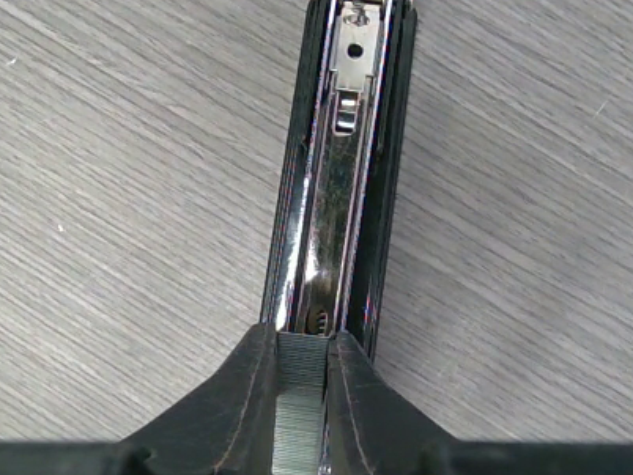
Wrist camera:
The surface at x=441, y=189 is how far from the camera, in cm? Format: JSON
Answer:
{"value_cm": 18}
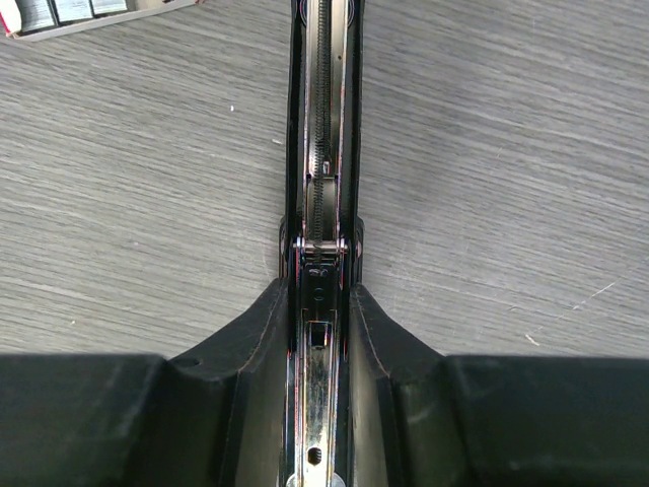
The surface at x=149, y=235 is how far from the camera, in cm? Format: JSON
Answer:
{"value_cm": 17}
